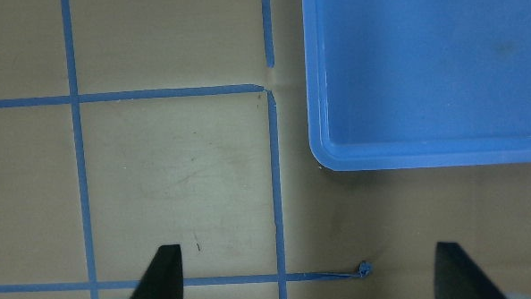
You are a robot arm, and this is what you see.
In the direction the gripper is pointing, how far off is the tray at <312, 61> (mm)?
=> The tray at <312, 61>: 314mm.
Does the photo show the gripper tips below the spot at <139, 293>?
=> Nope.
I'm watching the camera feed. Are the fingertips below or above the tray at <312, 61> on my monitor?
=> The fingertips appear below the tray at <312, 61> in the camera image.
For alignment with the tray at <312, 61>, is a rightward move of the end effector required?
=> yep
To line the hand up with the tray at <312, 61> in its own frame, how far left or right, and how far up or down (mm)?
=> Shift 25mm right and 67mm up.
